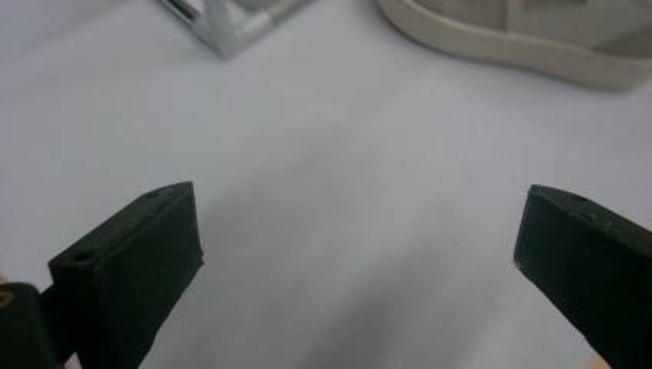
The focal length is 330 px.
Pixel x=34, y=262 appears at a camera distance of 137 mm.
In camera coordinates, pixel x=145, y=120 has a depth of 165 mm.
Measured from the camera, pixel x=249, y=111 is 168 mm away.
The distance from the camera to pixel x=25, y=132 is 161 mm.
